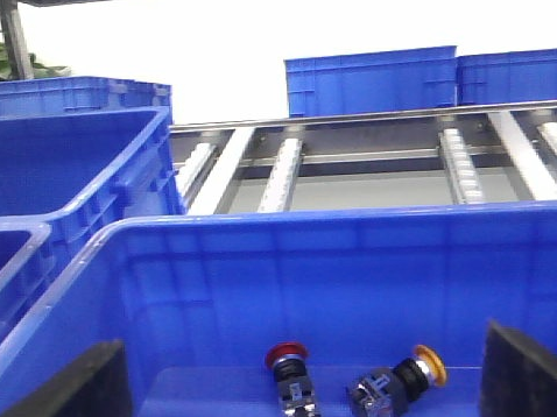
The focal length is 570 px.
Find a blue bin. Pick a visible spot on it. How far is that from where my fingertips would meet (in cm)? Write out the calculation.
Where the fingertips would meet: pixel (307, 376), depth ~ 11.7 cm
Blue bin: pixel (397, 80), depth ~ 145.1 cm
Ahead = object depth - fingertip depth = 145.1 - 11.7 = 133.4 cm
Right of the fingertips ~ 26.3 cm
Down from the fingertips ~ -38.2 cm
Distance = sqrt(ahead**2 + right**2 + down**2) = sqrt(133.4**2 + 26.3**2 + (-38.2)**2) = 141.2 cm
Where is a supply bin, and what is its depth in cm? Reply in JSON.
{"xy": [77, 174], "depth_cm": 83.4}
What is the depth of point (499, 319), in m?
0.488
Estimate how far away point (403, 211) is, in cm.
45.4
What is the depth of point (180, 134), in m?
1.157
